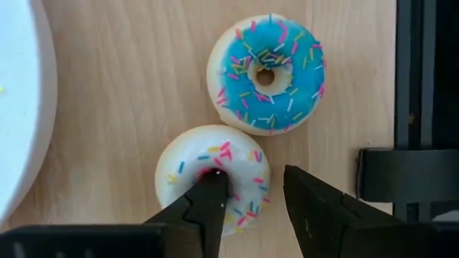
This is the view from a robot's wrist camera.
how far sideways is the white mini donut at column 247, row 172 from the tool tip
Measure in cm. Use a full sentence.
To line the gripper up with the white mini donut at column 247, row 172, it needs to move 0.3 cm left.
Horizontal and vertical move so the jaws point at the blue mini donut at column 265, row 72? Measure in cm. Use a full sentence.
In its own frame, the gripper should go toward the blue mini donut at column 265, row 72 by 0.5 cm right and 4.5 cm up.
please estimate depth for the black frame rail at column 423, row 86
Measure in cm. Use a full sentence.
The camera is separated from the black frame rail at column 423, row 86 by 11.4 cm.
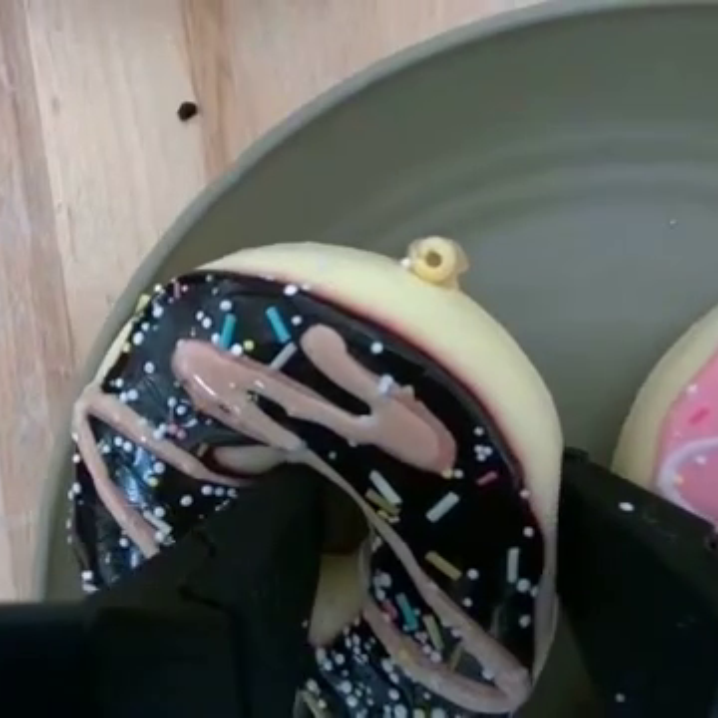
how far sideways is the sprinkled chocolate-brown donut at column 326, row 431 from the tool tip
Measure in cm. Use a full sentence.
To line the gripper up with the sprinkled chocolate-brown donut at column 326, row 431, it needs to move 1.6 cm left.
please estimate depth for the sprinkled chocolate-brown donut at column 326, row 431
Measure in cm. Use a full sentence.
The camera is separated from the sprinkled chocolate-brown donut at column 326, row 431 by 8.2 cm.
